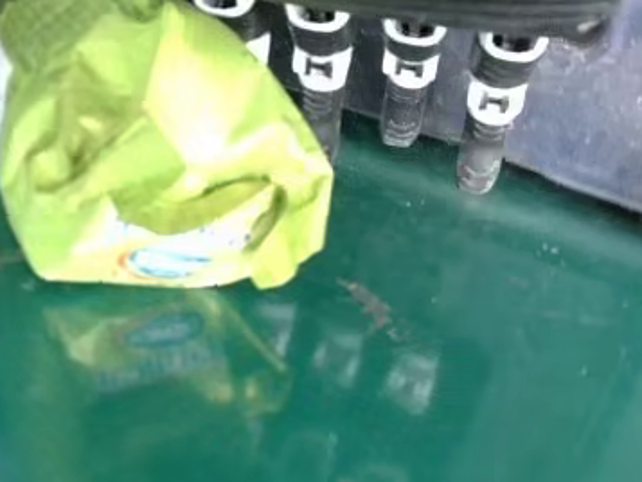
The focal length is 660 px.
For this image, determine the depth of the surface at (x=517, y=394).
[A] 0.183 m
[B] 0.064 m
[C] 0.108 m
[C] 0.108 m

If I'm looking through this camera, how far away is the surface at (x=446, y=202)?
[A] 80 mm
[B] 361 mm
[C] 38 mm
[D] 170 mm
[D] 170 mm

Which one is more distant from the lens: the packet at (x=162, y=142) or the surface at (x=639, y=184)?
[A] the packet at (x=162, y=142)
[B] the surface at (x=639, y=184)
[B] the surface at (x=639, y=184)

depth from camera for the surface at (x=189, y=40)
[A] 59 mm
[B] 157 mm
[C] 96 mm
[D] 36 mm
[C] 96 mm

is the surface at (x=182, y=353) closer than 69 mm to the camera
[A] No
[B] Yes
[A] No

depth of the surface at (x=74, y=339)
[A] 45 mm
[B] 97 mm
[B] 97 mm

